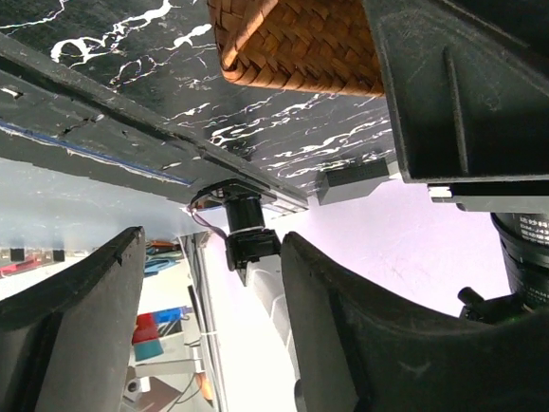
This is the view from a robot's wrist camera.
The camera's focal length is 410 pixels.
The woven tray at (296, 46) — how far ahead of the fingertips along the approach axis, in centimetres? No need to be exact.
~10 cm
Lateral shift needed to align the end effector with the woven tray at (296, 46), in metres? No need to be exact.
0.04 m right
